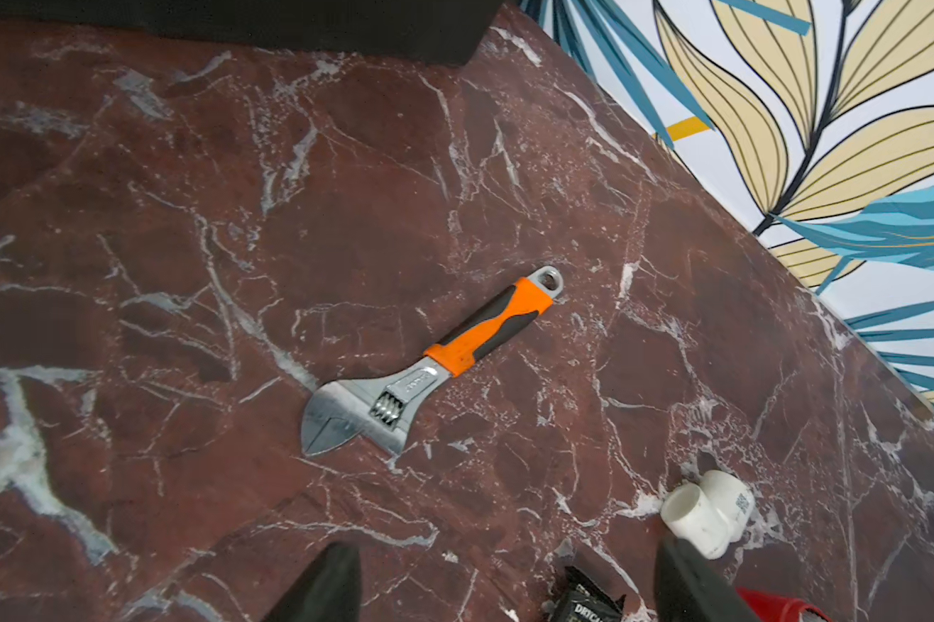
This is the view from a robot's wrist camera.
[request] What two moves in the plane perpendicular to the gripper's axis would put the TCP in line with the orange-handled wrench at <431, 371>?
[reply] left by 4.4 centimetres, then down by 8.3 centimetres
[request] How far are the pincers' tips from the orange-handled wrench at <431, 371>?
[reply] 19.7 centimetres
